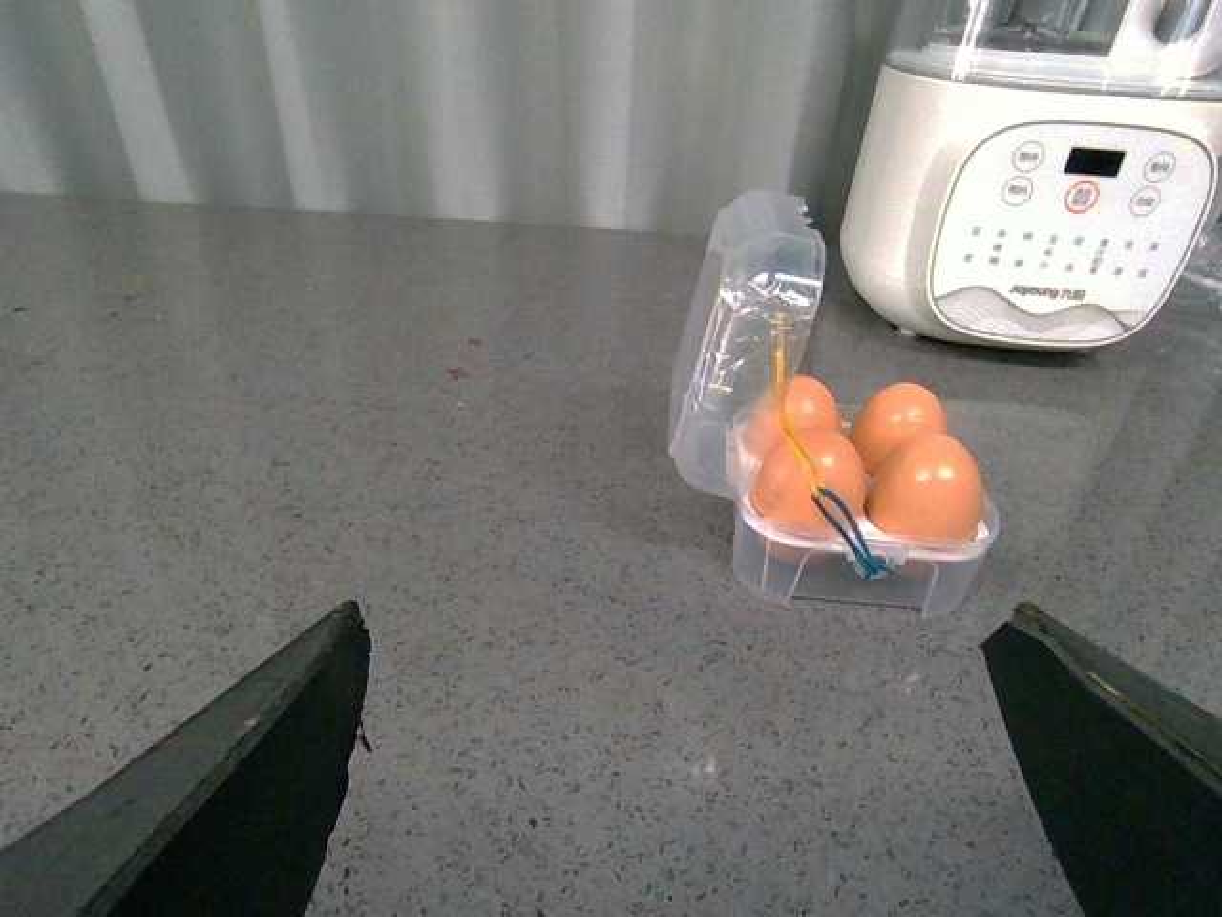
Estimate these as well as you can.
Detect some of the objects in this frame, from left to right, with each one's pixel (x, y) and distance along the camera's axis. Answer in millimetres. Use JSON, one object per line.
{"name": "clear plastic egg carton", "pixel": [760, 281], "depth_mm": 230}
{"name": "brown egg", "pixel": [779, 491], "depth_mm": 282}
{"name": "brown egg", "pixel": [808, 404], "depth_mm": 314}
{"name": "brown egg", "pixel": [896, 415], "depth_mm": 313}
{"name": "brown egg", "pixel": [930, 488], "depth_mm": 275}
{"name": "white blender", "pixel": [1037, 174], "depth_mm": 435}

